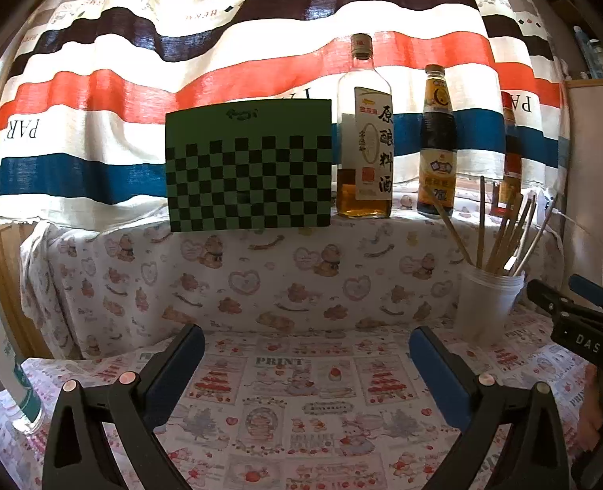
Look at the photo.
how far past point column 164, row 402 is point column 139, row 328, depth-wise
Give it in centimetres. Just the number.
Answer:
21.5
how far past point column 228, row 370 is point column 412, row 308, depth-wise
Give it in centimetres. Just the number.
Answer:
7.4
Find the depth of point column 234, row 280. Give it in centimetres. Just the number.
Answer:
27.0
How far from the camera would you say point column 273, row 80 is, in centimetres? Just the number.
Answer:
30.1
Please tell me the depth of point column 204, row 58 as seen from the camera. Give it in centimetres. Just the number.
Answer:
25.2
